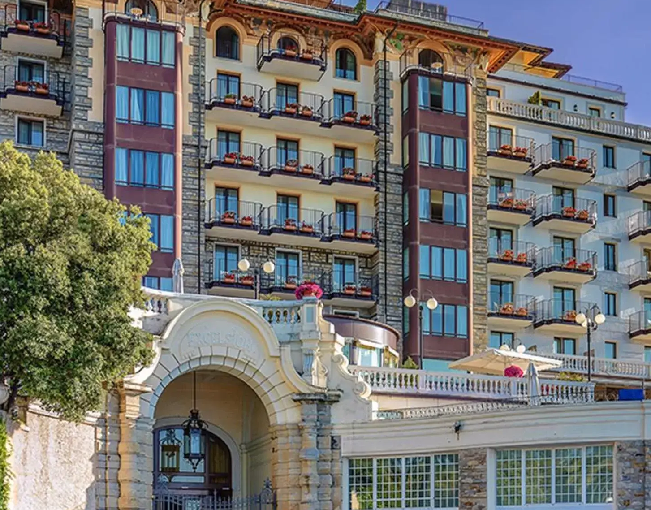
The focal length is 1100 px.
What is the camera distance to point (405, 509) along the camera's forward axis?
29.8 meters

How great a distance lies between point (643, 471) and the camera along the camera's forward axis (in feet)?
84.0

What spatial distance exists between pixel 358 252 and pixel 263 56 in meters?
9.55

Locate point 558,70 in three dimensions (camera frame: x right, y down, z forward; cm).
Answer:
(1302, -1031, 6139)

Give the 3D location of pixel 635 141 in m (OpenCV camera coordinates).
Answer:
(15.80, -5.77, 56.34)

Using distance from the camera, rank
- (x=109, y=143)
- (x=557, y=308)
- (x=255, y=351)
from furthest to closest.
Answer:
1. (x=557, y=308)
2. (x=109, y=143)
3. (x=255, y=351)

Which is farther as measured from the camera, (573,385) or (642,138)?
(642,138)

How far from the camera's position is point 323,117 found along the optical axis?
4843 centimetres

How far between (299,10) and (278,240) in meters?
10.3

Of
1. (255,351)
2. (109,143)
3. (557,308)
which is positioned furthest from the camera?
(557,308)

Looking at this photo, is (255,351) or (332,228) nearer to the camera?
(255,351)

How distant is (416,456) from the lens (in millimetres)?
29817

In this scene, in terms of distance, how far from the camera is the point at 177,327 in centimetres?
3054

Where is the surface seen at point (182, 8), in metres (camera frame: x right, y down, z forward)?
(-6.00, -10.36, 45.87)

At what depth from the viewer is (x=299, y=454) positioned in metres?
31.4

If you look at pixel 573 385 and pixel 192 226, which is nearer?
pixel 573 385

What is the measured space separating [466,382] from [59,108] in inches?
858

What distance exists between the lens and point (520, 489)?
90.1ft

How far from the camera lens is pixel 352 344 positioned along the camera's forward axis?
116 ft

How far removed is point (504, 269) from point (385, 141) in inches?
327

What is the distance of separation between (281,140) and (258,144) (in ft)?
4.36

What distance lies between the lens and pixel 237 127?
156ft

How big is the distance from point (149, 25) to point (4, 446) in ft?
77.9
